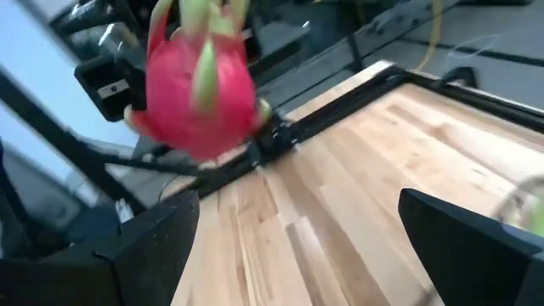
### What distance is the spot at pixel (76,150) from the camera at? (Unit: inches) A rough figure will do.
22

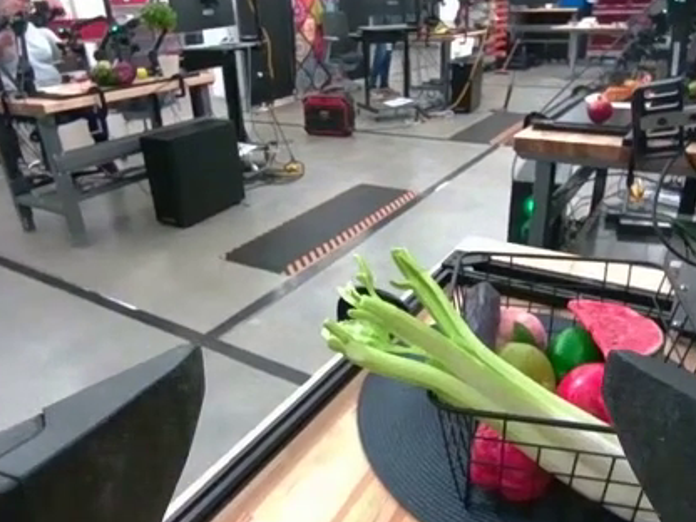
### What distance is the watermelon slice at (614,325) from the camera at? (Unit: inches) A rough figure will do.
21

